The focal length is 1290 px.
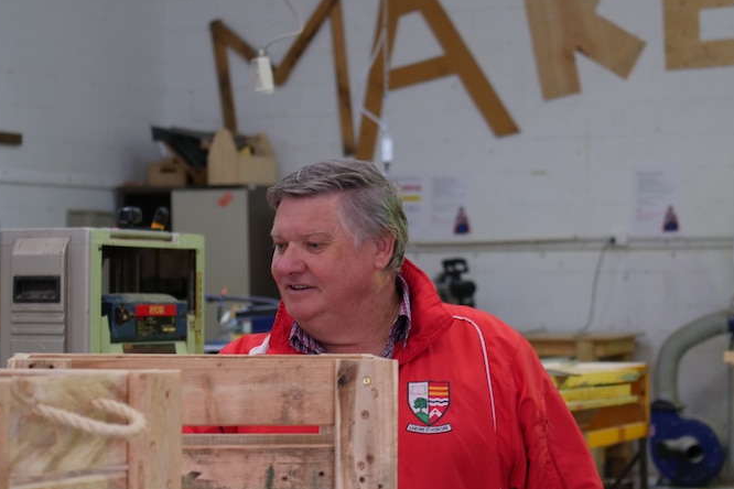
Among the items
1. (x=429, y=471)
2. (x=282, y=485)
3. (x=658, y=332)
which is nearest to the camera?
(x=282, y=485)

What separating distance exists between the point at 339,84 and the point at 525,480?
20.6 feet

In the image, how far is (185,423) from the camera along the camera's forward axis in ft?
6.35

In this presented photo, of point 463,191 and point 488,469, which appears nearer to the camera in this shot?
point 488,469

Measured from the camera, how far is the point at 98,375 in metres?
1.63

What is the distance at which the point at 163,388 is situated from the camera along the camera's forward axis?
170cm

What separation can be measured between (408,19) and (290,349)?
19.8 feet

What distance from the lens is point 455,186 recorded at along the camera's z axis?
327 inches

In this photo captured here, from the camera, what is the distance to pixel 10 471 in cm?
150

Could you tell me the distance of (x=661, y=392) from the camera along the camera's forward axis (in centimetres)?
756

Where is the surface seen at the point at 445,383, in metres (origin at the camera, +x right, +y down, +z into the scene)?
(0.15, 0.27, 2.51)

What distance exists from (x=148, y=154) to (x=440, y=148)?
6.79 ft

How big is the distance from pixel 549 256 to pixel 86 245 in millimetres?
4374

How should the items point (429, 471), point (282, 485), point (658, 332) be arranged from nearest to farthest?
point (282, 485) → point (429, 471) → point (658, 332)

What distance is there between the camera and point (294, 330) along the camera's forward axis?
266 cm

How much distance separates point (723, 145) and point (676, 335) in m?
1.17

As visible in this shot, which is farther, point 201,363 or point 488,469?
point 488,469

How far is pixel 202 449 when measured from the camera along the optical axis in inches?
78.1

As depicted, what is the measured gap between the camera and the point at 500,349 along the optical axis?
2567 millimetres

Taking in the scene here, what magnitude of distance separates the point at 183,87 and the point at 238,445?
7.31m

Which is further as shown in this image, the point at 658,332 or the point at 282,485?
the point at 658,332

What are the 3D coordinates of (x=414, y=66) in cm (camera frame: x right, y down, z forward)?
(31, -117, 844)

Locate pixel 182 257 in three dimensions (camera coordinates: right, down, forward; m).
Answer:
(-0.68, 0.05, 4.79)
